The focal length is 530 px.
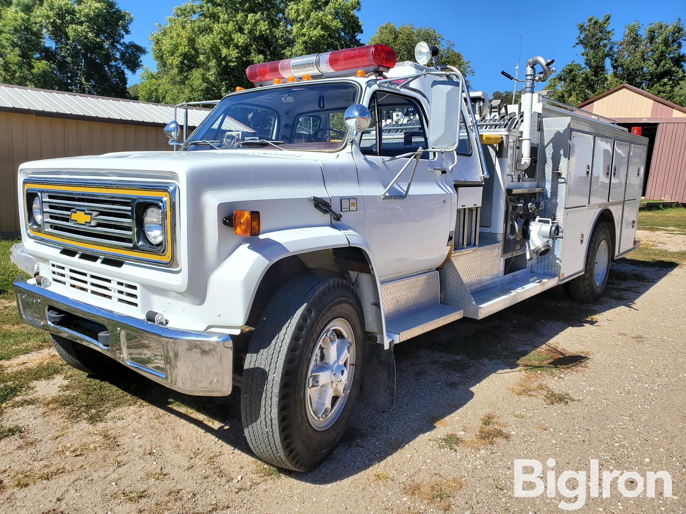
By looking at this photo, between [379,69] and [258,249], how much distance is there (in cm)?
187

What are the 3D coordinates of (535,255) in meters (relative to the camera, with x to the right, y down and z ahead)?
(2.06, -0.02, 5.68)

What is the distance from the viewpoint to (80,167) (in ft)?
9.50

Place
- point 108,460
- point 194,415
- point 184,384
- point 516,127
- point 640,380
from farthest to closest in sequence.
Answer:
1. point 516,127
2. point 640,380
3. point 194,415
4. point 108,460
5. point 184,384

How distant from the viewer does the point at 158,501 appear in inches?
106

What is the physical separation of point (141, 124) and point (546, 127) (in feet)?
30.8

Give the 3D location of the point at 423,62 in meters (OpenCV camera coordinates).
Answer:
(0.65, -1.58, 4.30)

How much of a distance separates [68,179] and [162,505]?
1.82 m

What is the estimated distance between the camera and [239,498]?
8.99ft

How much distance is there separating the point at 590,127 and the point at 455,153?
2725 mm

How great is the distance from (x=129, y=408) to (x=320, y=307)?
5.78ft

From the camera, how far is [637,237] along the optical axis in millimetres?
13102

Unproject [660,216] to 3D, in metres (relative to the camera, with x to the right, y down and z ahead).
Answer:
(11.27, -1.43, 18.83)

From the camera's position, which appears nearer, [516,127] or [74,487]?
[74,487]

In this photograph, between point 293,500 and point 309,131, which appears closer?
point 293,500

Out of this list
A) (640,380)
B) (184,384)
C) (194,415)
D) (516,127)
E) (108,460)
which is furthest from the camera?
(516,127)

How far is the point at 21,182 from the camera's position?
11.0 feet

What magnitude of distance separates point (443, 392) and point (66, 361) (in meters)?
2.83

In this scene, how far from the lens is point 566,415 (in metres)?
3.74

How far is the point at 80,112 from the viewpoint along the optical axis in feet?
36.6

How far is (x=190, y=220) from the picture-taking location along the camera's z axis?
241 centimetres

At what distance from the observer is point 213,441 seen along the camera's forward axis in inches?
129

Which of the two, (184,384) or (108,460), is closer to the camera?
(184,384)
